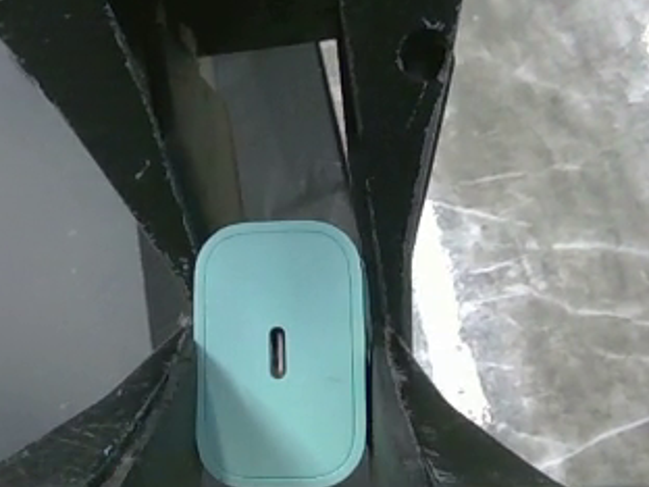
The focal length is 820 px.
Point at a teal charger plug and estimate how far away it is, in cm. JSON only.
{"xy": [279, 286], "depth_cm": 13.3}
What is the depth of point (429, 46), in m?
0.123
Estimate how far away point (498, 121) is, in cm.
38.0
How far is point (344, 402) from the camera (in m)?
0.129
